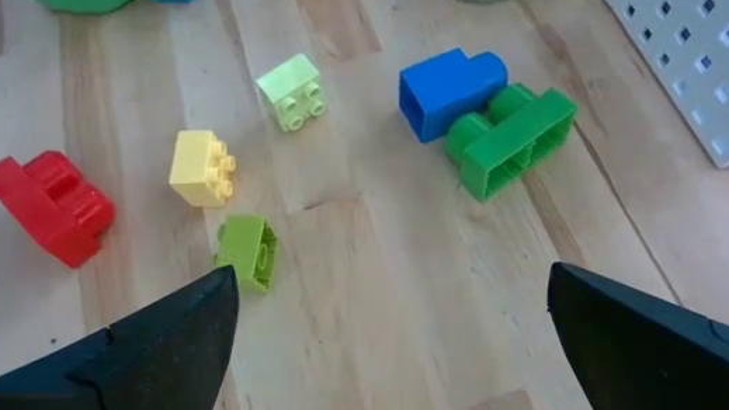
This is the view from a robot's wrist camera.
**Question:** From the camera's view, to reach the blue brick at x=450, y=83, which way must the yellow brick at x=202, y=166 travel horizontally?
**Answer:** right

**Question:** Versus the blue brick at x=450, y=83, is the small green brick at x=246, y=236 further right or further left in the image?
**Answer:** left

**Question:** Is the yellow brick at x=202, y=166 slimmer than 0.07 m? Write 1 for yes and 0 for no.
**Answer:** 1

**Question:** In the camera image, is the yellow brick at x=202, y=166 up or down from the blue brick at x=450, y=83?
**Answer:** down

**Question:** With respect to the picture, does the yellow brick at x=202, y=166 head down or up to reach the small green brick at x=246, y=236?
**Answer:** down

